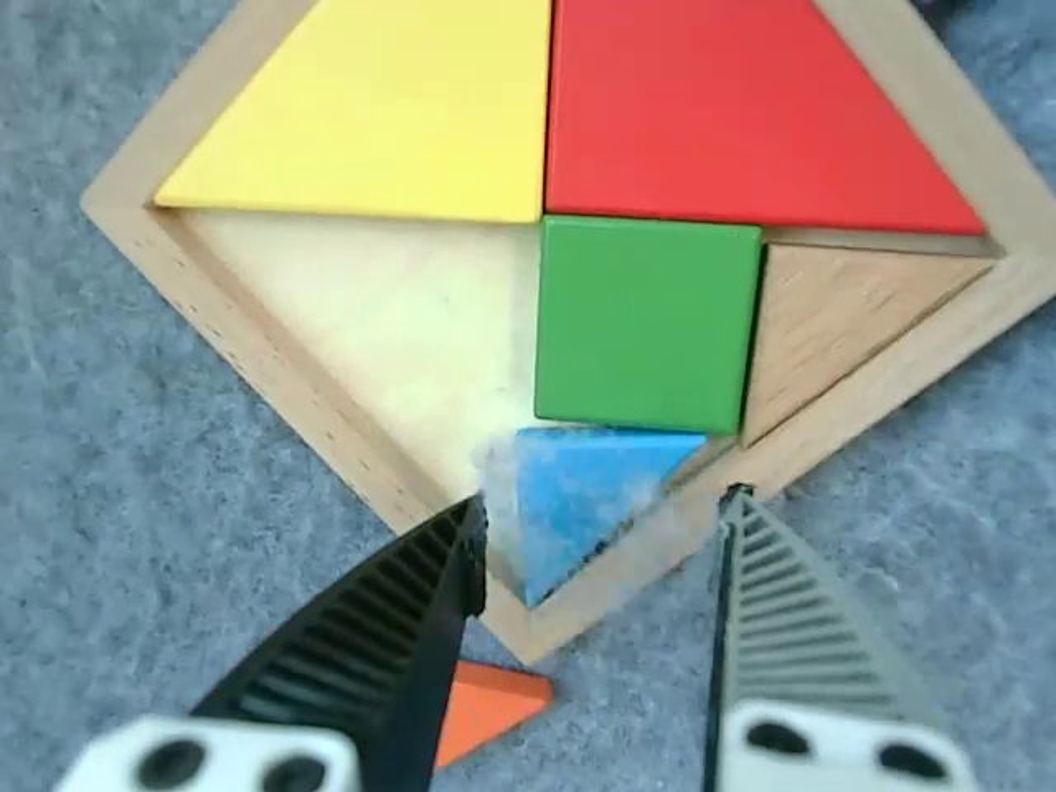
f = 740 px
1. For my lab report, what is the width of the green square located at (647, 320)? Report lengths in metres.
I'd put it at 0.035 m.
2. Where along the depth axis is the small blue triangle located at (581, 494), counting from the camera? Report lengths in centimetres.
I'd estimate 12.7 cm.
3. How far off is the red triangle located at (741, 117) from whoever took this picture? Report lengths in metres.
About 0.112 m from the camera.
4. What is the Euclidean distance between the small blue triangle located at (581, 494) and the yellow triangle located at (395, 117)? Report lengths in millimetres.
They're about 69 mm apart.
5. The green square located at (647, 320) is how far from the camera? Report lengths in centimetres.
Somewhere near 12.3 cm.
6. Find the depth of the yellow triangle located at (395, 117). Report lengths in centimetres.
Its depth is about 12.0 cm.
